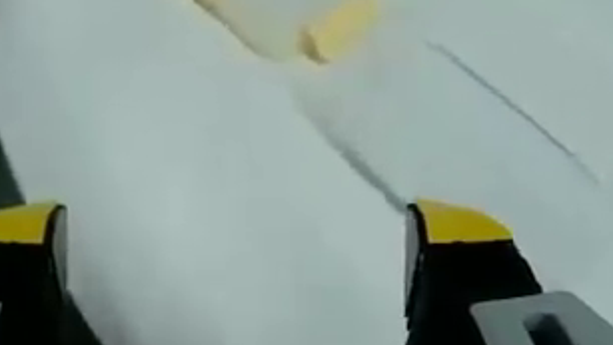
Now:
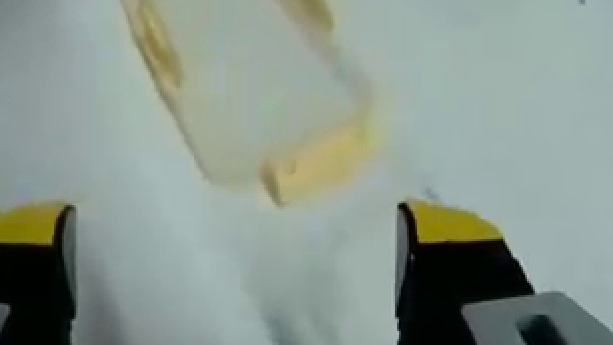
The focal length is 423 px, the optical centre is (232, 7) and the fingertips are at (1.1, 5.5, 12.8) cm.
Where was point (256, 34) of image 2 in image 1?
out of view
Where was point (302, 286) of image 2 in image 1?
[354, 115]
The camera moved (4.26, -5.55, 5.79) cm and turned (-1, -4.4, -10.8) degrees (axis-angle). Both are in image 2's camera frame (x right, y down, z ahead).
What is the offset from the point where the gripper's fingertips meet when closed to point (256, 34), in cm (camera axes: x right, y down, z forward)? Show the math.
In image 1: out of view, so can't triangulate
Estimated depth ≈ 26.6 cm
Right of the camera = (x - centre x) * depth / focal length = (256 - 232) * 26.6 / 423 = 1.5 cm
Down from the camera = (y - centre y) * depth / focal length = (34 - 7) * 26.6 / 423 = 1.7 cm
From the fingertips = (right, down, depth) - fingertips = (1.5, 1.7, 26.6) - (1.1, 5.5, 12.8) = (0.4, -3.8, 13.8) cm
Would closing now pinch that exact spot? no
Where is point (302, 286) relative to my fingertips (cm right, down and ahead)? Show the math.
In image 1: (354, 115)
Lens distortion: too large to triangulate
Estimated depth ≈ 15.8 cm
Right of the camera ≈ 3.1 cm
Down from the camera ≈ 12.5 cm
From the fingertips = (right, down, depth) - fingertips = (3.1, 12.5, 15.8) - (1.1, 5.5, 12.8) = (2.0, 7.0, 3.0) cm
Would closing now pinch that exact spot? no
